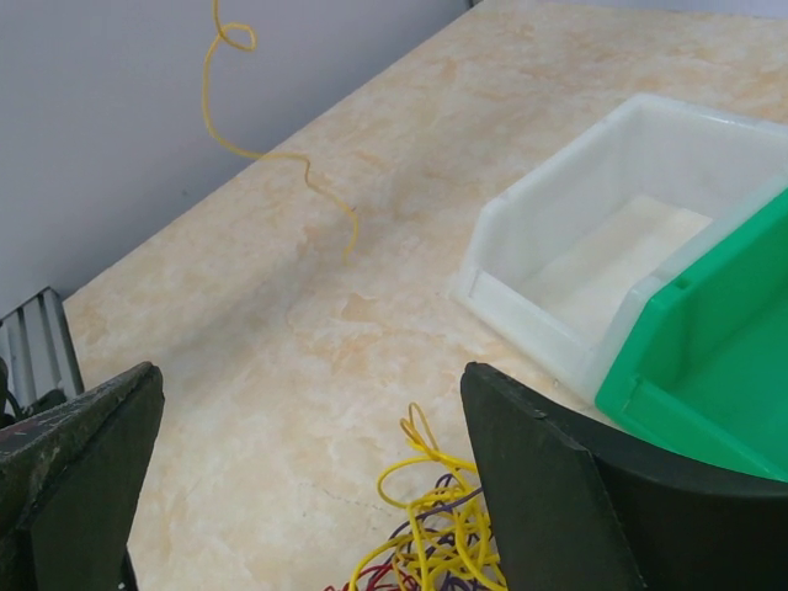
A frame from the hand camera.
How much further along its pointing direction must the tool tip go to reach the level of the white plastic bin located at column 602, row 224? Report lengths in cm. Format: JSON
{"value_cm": 21.5}
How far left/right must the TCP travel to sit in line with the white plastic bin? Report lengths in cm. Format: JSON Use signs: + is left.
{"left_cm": -20.8}
